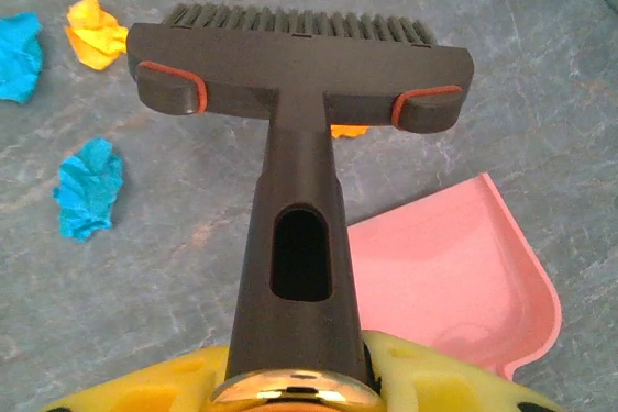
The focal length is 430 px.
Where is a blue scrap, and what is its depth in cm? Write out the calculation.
Position in the image: (88, 175)
Opposite edges: (74, 238), (101, 136)
Size in pixels = √((101 − 74)² + (238 − 136)²) = 106 px
True size ≈ 7.6 cm
Distance = focal length × true size ÷ size in pixels = 430 × 7.6 ÷ 106 = 30.8 cm
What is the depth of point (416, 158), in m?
0.354
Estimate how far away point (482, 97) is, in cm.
36.4
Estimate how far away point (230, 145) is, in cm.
33.7
